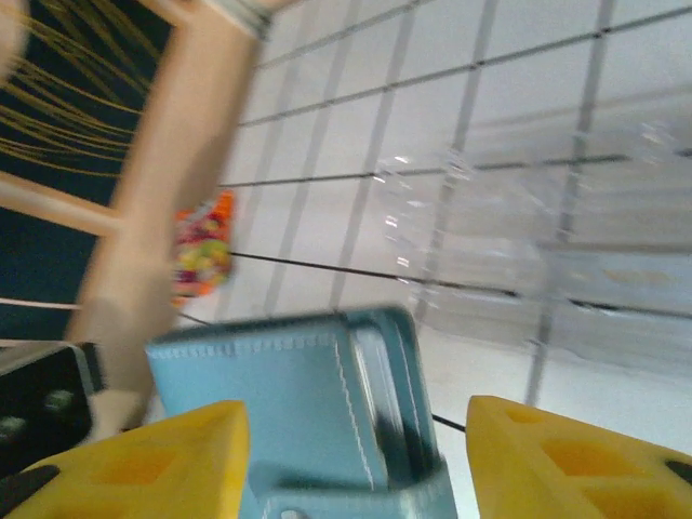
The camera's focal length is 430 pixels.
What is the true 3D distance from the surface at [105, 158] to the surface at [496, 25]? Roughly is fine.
about 544 millimetres

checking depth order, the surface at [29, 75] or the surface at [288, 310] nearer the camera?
the surface at [288, 310]

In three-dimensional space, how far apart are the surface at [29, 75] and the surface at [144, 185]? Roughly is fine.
about 191 millimetres

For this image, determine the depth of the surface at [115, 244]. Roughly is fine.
about 636 millimetres

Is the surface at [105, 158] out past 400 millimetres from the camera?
yes

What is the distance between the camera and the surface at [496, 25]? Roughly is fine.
about 373 millimetres

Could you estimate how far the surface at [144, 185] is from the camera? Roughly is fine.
about 657 millimetres

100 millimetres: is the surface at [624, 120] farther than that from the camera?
yes

